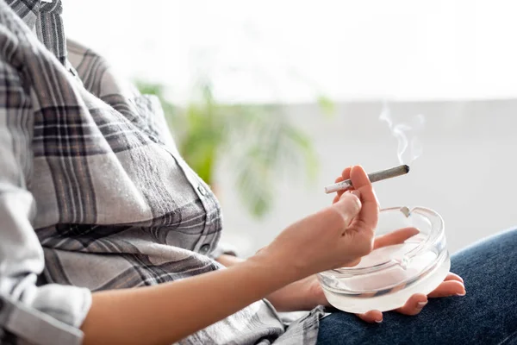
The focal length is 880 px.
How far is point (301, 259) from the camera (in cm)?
77.2
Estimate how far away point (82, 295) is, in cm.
74.1
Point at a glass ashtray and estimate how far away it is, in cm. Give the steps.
Position in the image: (392, 264)
Endpoints: (335, 307), (442, 226)
Apparent span = √((442 − 335)² + (307 − 226)²) = 134 px
Real span ≈ 13.0 cm
Distance = focal length × real span / apparent span = 880 × 13.0 / 134 = 85.4 cm
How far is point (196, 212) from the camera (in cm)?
89.0
